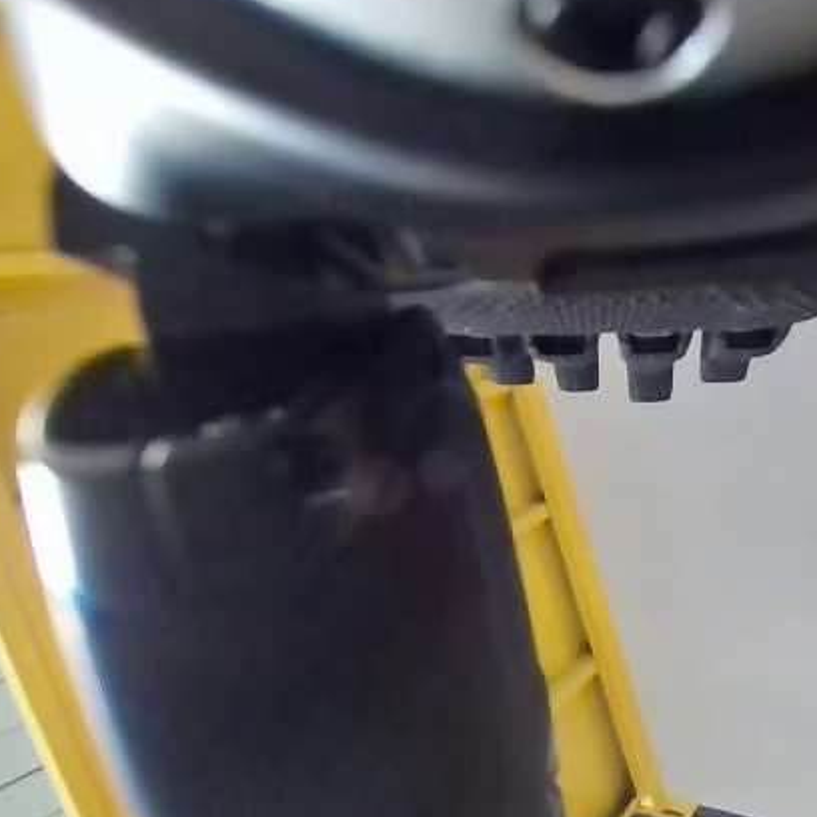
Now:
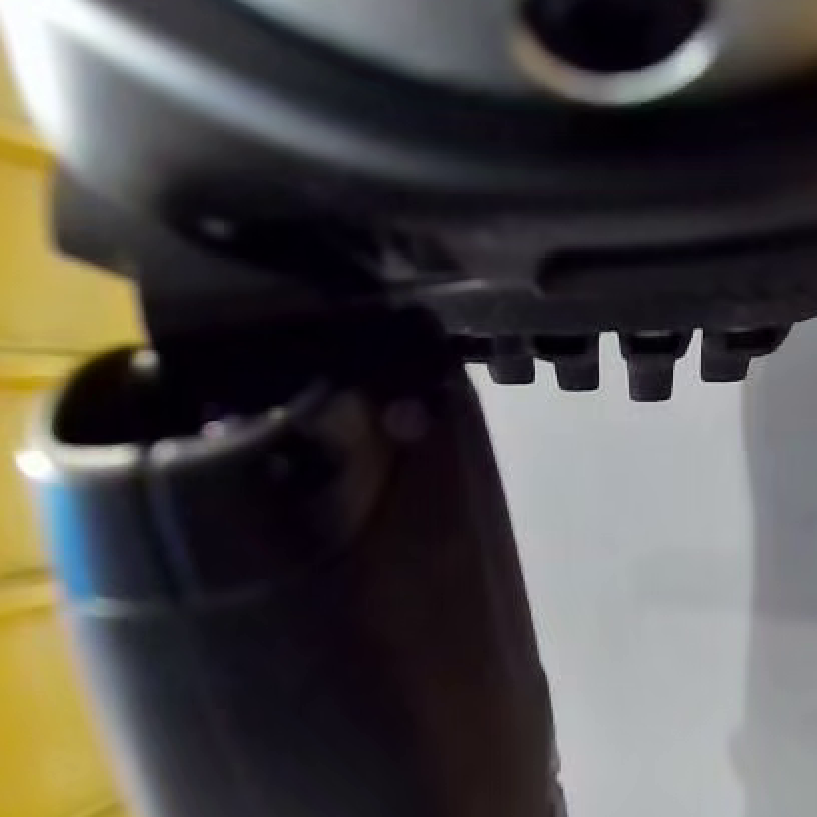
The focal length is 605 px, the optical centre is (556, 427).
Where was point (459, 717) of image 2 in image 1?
on the gripper
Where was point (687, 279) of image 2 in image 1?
on the gripper
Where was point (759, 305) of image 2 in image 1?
on the gripper
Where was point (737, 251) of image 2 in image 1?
on the gripper
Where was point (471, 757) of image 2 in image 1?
on the gripper
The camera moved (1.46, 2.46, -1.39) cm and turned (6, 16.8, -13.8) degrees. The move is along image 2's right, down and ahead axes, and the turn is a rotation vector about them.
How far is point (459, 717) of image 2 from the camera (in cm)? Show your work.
Same point in image 1: it moves with the camera, so can't triangulate
Depth ≈ 6.5 cm
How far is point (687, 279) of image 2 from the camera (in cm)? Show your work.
Same point in image 1: it moves with the camera, so can't triangulate
Depth ≈ 6.3 cm
